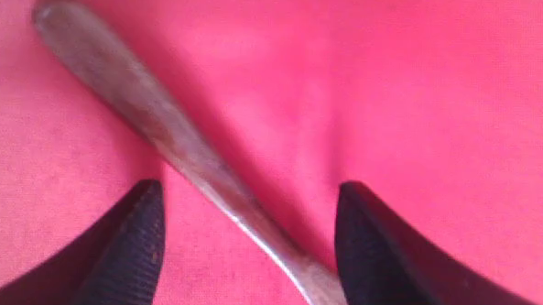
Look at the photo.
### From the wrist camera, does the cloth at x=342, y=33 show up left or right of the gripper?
right

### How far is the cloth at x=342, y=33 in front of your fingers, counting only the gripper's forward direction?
30 mm

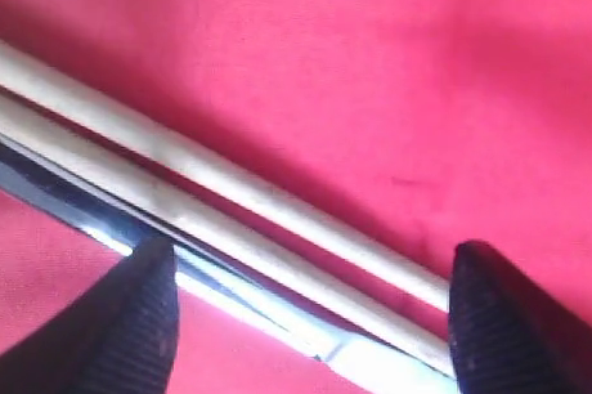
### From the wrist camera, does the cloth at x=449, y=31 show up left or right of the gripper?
right

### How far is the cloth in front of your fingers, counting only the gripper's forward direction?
27 mm

